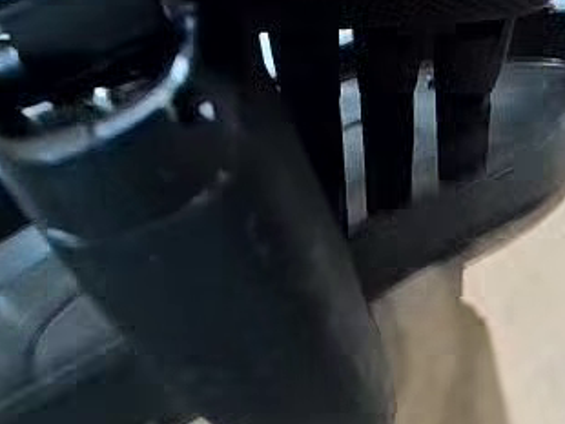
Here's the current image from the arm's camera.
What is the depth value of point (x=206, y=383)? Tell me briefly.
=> 7.2 centimetres from the camera.
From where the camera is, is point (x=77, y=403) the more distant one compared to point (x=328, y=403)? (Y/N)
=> Y
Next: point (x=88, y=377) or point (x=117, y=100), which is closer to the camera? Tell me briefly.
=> The nearer one is point (x=117, y=100).
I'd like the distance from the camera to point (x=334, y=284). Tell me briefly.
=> Approximately 7.3 centimetres.
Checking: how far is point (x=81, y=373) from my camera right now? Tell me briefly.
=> It's about 10.3 centimetres away.
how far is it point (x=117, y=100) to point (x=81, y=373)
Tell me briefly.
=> The distance is about 6.6 centimetres.
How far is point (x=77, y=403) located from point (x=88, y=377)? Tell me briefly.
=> They're about 0.6 centimetres apart.
